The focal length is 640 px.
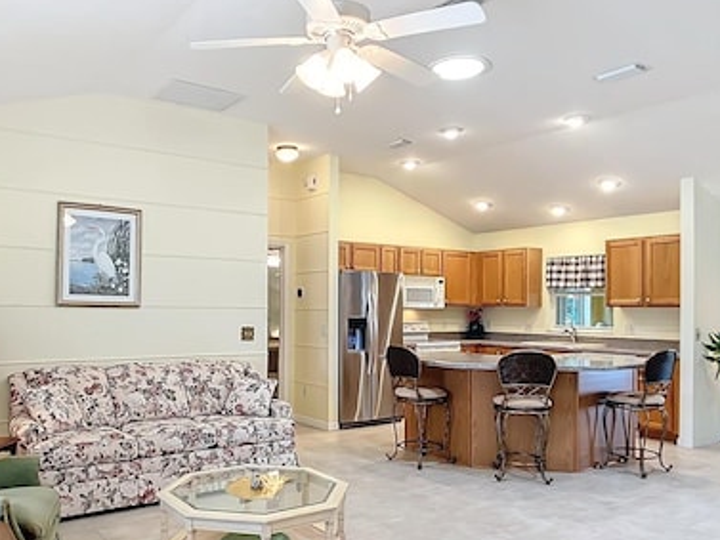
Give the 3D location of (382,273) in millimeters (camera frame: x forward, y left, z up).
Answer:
(7528, -251, -52)

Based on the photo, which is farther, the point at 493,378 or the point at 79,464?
the point at 493,378

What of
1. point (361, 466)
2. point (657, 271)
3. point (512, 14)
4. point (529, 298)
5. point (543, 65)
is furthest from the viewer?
point (529, 298)

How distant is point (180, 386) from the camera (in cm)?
505

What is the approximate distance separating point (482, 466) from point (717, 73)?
349 centimetres

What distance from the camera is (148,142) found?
5.32m

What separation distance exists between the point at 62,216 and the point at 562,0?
149 inches

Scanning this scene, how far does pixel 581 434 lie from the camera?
558 centimetres

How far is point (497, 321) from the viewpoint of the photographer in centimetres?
907

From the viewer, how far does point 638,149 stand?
247 inches

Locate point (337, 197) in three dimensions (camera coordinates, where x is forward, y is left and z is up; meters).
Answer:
(7.19, 0.27, 0.80)

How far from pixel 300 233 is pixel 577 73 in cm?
375

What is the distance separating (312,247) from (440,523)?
3.92m

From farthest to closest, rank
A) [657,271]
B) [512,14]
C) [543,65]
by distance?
[657,271] → [543,65] → [512,14]

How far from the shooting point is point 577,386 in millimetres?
5517

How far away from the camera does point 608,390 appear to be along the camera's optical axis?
223 inches

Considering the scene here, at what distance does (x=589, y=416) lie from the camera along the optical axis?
5666mm

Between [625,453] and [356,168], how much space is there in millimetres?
4141

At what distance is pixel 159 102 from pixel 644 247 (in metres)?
5.29

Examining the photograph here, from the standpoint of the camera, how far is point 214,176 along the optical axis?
5704mm

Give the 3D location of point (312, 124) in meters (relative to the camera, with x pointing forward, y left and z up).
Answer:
(5.95, 0.45, 1.34)

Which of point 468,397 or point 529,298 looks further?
point 529,298
